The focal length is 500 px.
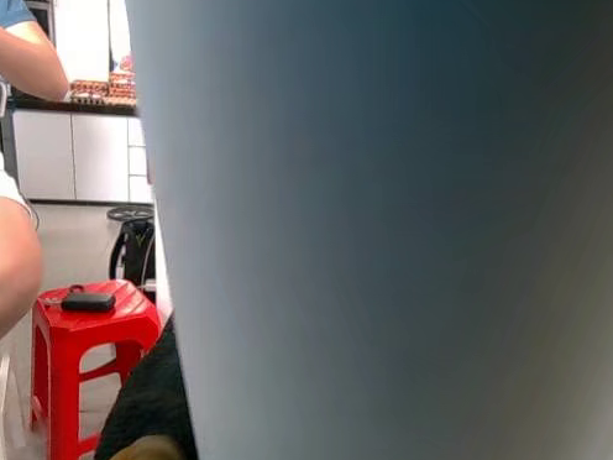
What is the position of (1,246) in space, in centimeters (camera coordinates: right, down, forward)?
(-45.5, 2.5, 72.6)

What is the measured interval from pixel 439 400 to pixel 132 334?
0.943 metres

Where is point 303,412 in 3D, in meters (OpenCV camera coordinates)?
(0.000, 0.021, 0.056)

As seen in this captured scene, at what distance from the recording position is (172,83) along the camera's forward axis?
49 millimetres

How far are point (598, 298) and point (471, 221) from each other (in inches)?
0.65

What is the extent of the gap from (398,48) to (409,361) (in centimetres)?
3.0

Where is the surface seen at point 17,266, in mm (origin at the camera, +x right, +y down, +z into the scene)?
(-432, 55, 728)

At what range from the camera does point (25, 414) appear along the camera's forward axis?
0.978m

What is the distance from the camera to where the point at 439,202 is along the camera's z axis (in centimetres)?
4.5

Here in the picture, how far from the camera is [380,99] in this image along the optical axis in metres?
0.042

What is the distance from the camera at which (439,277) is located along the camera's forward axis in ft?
0.156

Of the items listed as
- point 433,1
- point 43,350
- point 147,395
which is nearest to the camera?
point 433,1

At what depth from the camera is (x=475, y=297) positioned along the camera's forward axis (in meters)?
0.048

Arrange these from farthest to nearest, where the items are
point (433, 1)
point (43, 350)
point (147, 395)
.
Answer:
point (43, 350) → point (147, 395) → point (433, 1)

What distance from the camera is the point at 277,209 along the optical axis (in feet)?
0.158

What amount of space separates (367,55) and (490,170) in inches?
0.57

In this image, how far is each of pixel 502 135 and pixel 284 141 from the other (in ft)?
0.062

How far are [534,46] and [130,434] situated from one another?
6.2cm

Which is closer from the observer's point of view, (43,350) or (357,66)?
(357,66)

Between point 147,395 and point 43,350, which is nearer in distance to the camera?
point 147,395

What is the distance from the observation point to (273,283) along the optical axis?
0.169 feet

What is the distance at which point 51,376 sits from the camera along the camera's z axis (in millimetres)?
837

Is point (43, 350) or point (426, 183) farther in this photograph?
point (43, 350)
